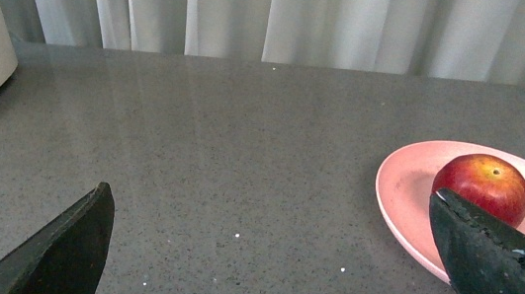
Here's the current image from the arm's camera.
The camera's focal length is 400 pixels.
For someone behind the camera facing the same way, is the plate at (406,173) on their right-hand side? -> yes
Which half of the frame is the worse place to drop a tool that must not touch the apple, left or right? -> right
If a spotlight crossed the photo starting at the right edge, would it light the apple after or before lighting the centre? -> before
